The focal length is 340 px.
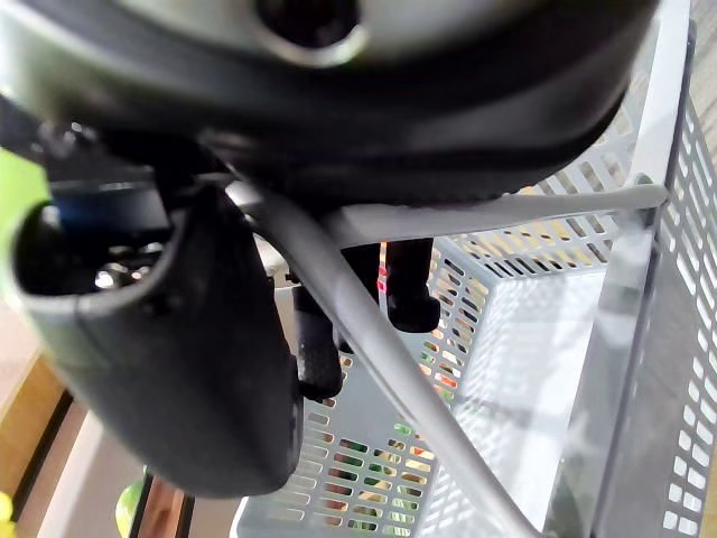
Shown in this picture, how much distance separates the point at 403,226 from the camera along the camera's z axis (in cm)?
7.4

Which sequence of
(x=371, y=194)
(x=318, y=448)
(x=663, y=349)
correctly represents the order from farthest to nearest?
(x=318, y=448), (x=663, y=349), (x=371, y=194)

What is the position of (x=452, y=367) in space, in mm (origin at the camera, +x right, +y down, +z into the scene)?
(90, 96, 347)

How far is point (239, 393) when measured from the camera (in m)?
0.06

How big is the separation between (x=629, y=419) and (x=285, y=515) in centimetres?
23.9

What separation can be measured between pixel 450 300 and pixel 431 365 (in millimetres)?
69

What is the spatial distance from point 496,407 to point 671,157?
238mm

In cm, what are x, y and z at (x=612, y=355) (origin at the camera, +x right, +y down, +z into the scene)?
(8.8, 2.9, 11.9)

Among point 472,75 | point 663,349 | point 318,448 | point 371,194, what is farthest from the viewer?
point 318,448

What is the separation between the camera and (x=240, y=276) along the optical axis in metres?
0.06

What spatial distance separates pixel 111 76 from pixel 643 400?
0.17 m

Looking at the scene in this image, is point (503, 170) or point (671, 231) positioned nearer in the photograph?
point (503, 170)

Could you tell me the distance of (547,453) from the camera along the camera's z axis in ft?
0.85

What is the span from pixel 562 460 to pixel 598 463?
0.037 ft

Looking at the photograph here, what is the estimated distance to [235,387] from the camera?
6.2 centimetres

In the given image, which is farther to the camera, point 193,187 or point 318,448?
point 318,448

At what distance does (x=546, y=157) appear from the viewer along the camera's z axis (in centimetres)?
6.1

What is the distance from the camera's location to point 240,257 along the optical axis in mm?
59

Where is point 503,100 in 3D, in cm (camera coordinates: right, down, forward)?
(2.0, -2.5, 4.8)

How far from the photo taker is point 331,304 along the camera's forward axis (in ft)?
0.22

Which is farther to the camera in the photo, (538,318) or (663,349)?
(538,318)

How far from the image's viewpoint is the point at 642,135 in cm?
15.8

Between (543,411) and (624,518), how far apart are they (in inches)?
6.45
